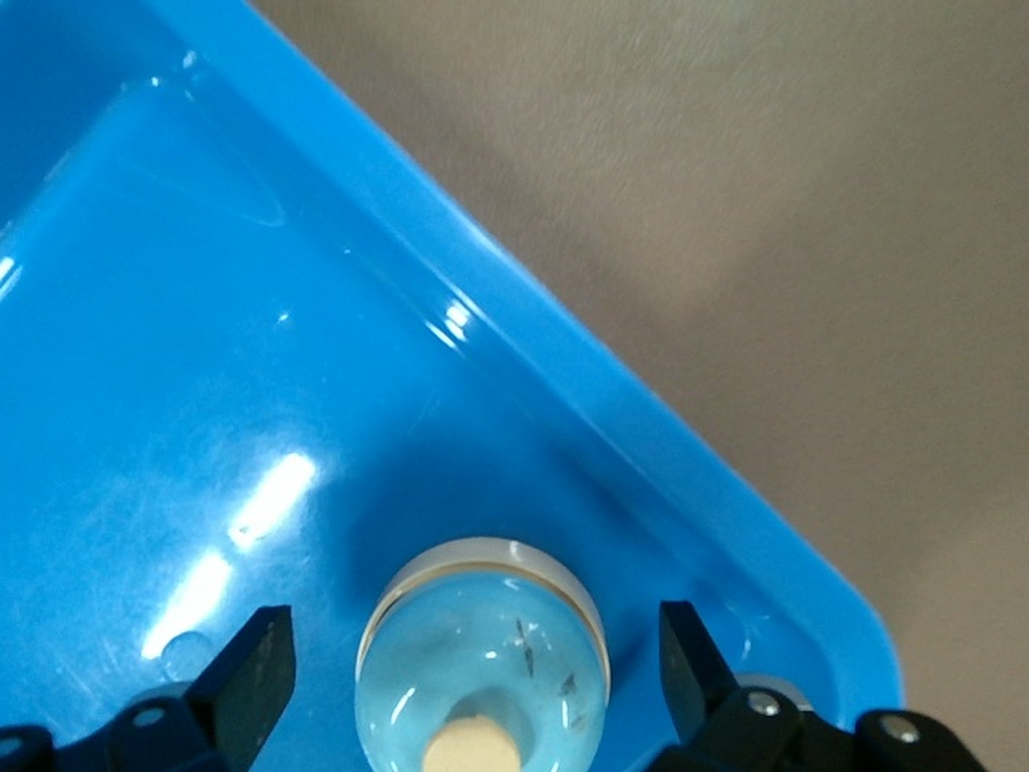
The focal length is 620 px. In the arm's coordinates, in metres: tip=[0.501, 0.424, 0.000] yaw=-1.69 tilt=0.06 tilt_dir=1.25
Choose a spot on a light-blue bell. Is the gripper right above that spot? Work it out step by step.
Light-blue bell: pixel (484, 677)
Spot straight below the gripper: (476, 615)
Error right in the image ≈ 0.005 m
Error up in the image ≈ 0.000 m
Image right, in the arm's axes = (cos(yaw), sin(yaw)) = (cos(-1.69), sin(-1.69)) = (-0.119, -0.993)
Image up, in the arm's axes = (-sin(yaw), cos(yaw)) = (0.993, -0.119)
Move = error right × image right + error up × image up = 0.005 × (-0.119, -0.993) + 0.000 × (0.993, -0.119) = (-0.001, -0.005) m
Goal = tip + move = (0.501, 0.424) + (-0.001, -0.005) = (0.500, 0.419) m
Length of the move = √((-0.001)² + (-0.005)²) = 0.005 m
Lined up (within 0.02 m)? 0.005 < 0.02, so yes
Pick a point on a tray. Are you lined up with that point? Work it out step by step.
Tray: pixel (643, 436)
Spot straight below the gripper: (476, 615)
Error right in the image ≈ 0.039 m
Error up in the image ≈ 0.052 m
Image right, in the arm's axes = (cos(yaw), sin(yaw)) = (cos(-1.69), sin(-1.69)) = (-0.119, -0.993)
Image up, in the arm's axes = (-sin(yaw), cos(yaw)) = (0.993, -0.119)
Move = error right × image right + error up × image up = 0.039 × (-0.119, -0.993) + 0.052 × (0.993, -0.119) = (0.047, -0.045) m
Goal = tip + move = (0.501, 0.424) + (0.047, -0.045) = (0.548, 0.379) m
Length of the move = √(0.047² + (-0.045)²) = 0.065 m
Lined up (within 0.02 m)? 0.065 ≥ 0.02, so no
